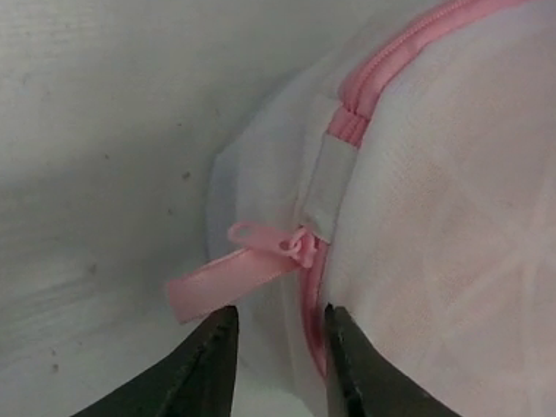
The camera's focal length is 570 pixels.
Question: depth of the surface at column 168, row 130 relative to the surface at column 508, row 300, how much more
Answer in m. Roughly is fine.
Answer: 0.06 m

Question: Judging from the image, how far is the surface at column 168, row 130 from the surface at column 168, row 234? Answer in m. Roughly is fine.
Answer: 0.04 m

Question: How far does the camera sit from the surface at column 477, row 161? Answer in m. Roughly is fine.
Answer: 0.15 m

Question: Report the point-to-point distance between the surface at column 76, row 91 and the surface at column 549, row 347. Answer in m. Roughly is fine.
Answer: 0.18 m

Question: Is the surface at column 549, row 347 nearer the camera than the surface at column 128, row 367, or is it the reverse?
Answer: the surface at column 549, row 347

Question: From this vantage point, how far off is the surface at column 168, row 234? Answer in m. Roughly is fine.
Answer: 0.23 m

Question: Please report the distance between the lens and the surface at column 76, row 91. Answer in m. Roughly is fine.
Answer: 0.20 m

Question: Give the 3D distance separating the surface at column 477, row 161 and the surface at column 508, row 300. Answer in m. Roughly is fine.
Answer: 0.04 m

